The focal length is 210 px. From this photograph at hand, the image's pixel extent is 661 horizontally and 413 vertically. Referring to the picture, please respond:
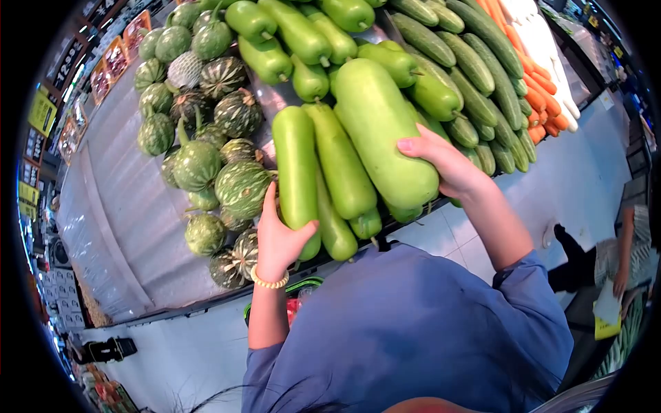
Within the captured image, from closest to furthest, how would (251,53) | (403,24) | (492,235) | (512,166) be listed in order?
(492,235), (251,53), (403,24), (512,166)

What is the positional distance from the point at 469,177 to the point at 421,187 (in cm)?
6.0

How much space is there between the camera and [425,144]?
194 mm

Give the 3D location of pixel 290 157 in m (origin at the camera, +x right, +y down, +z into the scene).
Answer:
(-0.082, -0.069, 0.335)

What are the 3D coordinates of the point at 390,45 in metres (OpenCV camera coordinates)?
(0.112, -0.345, 0.371)

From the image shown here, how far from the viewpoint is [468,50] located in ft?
1.00

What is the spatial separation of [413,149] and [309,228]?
187 millimetres

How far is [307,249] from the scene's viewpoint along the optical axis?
328mm

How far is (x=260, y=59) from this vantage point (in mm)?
306

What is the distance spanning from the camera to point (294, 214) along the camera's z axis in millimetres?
327

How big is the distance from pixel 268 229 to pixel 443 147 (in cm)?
25.5

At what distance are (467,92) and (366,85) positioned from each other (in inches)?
11.07

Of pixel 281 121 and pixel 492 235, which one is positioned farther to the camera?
pixel 281 121

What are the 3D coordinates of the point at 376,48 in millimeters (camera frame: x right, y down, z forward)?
(65, -273, 306)

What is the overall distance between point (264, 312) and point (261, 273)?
2.74 inches

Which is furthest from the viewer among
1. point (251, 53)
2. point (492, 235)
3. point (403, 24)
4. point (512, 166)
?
point (512, 166)

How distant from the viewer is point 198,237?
1.154ft

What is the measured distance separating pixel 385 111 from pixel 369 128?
2.6 centimetres

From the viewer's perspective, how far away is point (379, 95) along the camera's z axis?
208 millimetres

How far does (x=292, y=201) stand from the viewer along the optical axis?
330 mm

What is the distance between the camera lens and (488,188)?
0.21 meters

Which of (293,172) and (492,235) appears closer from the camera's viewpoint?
(492,235)
